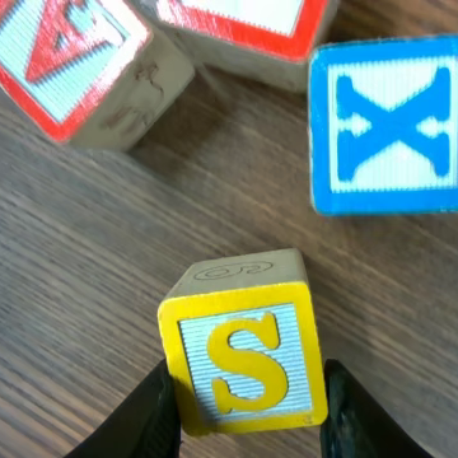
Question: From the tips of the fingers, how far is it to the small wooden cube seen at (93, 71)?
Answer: about 2.9 inches

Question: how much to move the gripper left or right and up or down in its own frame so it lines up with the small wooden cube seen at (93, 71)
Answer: left: 1.2 inches / up: 2.6 inches

